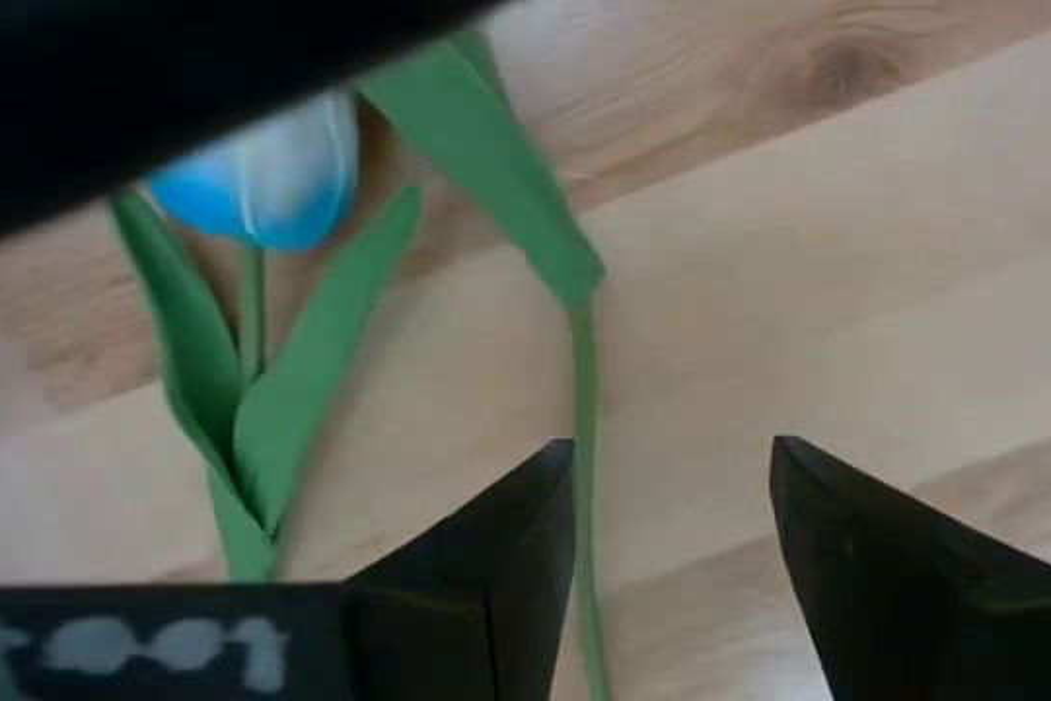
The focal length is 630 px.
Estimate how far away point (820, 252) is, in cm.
13.6
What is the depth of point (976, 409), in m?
0.147
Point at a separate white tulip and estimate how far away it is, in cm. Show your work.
Location: (271, 172)
Edge pixels: (192, 225), (356, 154)
Size in the image = √((356 − 192)² + (225 − 154)²) = 179 px
True size ≈ 3.0 cm
Distance from the camera = focal length × true size / size in the image = 630 × 3.0 / 179 = 10.6 cm
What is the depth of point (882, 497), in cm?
8.0
